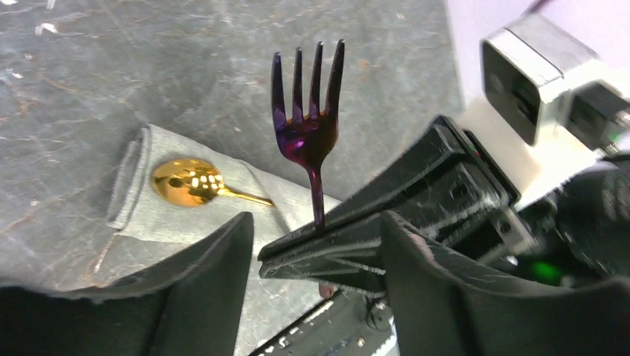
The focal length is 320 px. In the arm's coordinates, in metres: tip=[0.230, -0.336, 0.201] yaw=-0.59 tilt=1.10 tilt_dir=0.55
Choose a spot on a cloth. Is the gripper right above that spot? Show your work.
Cloth: at (147, 219)
Spot straight below the gripper: (196, 210)
Error right in the image ≈ -0.040 m
Error up in the image ≈ -0.005 m
Image right, in the arm's axes = (cos(yaw), sin(yaw)) = (cos(-0.59), sin(-0.59)) = (0.831, -0.556)
Image up, in the arm's axes = (-sin(yaw), cos(yaw)) = (0.556, 0.831)
Move = error right * image right + error up * image up = -0.040 * (0.831, -0.556) + (-0.005) * (0.556, 0.831) = (-0.036, 0.018) m
Goal = tip + move = (0.230, -0.336) + (-0.036, 0.018) = (0.194, -0.318) m
Length of the move = sqrt((-0.036)^2 + 0.018^2) = 0.040 m
Lined up (within 0.02 m)? 0.040 >= 0.02, so no
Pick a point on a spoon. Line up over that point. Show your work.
Spoon: at (189, 183)
Spot straight below the gripper: (196, 210)
Error right in the image ≈ -0.013 m
Error up in the image ≈ 0.023 m
Image right, in the arm's axes = (cos(yaw), sin(yaw)) = (cos(-0.59), sin(-0.59)) = (0.831, -0.556)
Image up, in the arm's axes = (-sin(yaw), cos(yaw)) = (0.556, 0.831)
Move = error right * image right + error up * image up = -0.013 * (0.831, -0.556) + 0.023 * (0.556, 0.831) = (0.002, 0.026) m
Goal = tip + move = (0.230, -0.336) + (0.002, 0.026) = (0.232, -0.310) m
Length of the move = sqrt(0.002^2 + 0.026^2) = 0.026 m
Lined up before the move (within 0.02 m)? 0.026 >= 0.02, so no
